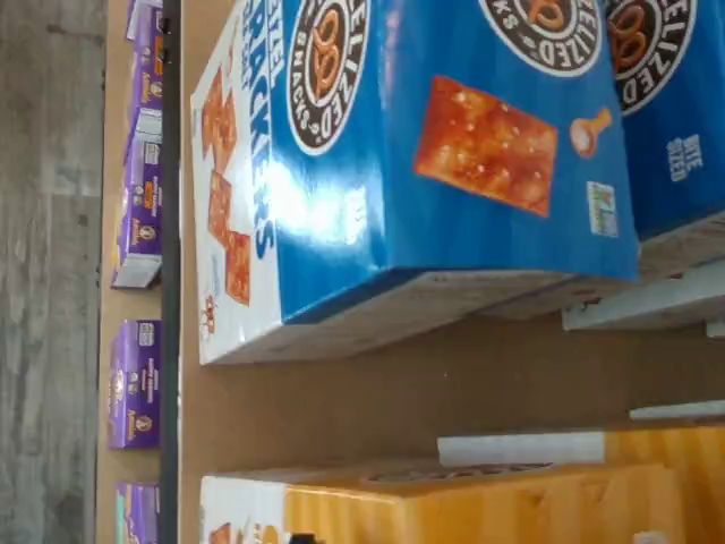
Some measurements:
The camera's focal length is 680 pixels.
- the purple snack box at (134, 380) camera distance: 74.7 centimetres
